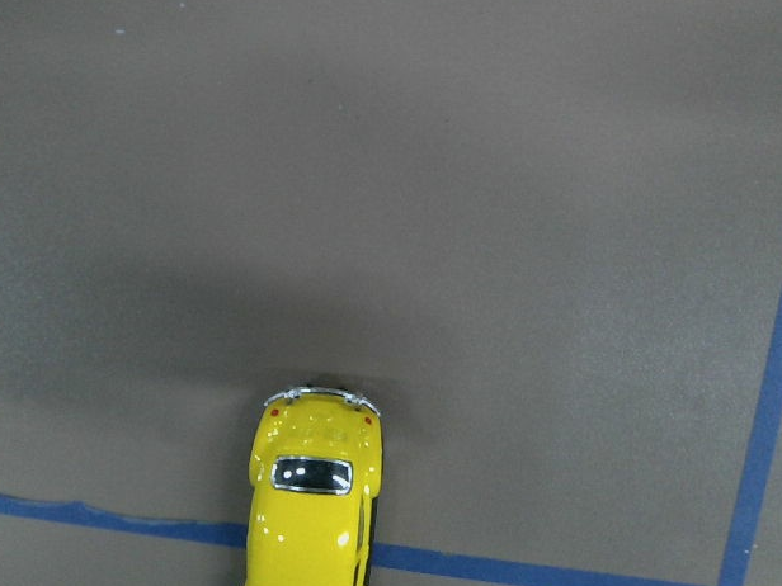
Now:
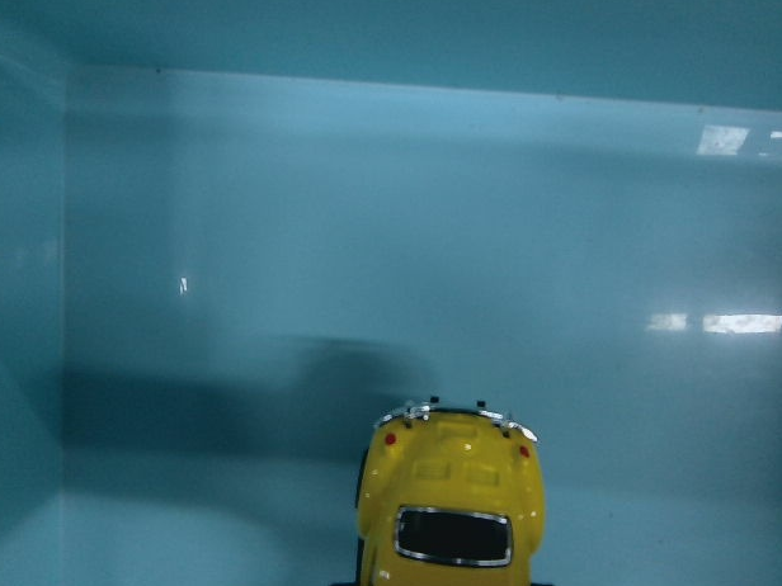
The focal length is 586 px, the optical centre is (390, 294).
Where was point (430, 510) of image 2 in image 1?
moved
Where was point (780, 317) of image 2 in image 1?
out of view
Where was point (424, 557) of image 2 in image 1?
moved
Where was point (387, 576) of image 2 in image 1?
moved
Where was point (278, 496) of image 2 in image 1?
out of view
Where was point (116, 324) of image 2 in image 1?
out of view
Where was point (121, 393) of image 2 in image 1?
out of view
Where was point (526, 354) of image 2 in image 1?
out of view
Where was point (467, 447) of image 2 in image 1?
moved
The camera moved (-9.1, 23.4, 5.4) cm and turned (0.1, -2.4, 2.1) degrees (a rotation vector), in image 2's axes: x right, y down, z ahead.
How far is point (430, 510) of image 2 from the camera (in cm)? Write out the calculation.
In image 1: it moved, so can't triangulate
Estimated depth ≈ 11.6 cm
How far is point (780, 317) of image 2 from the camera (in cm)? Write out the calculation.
In image 1: out of view, so can't triangulate
Estimated depth ≈ 18.9 cm
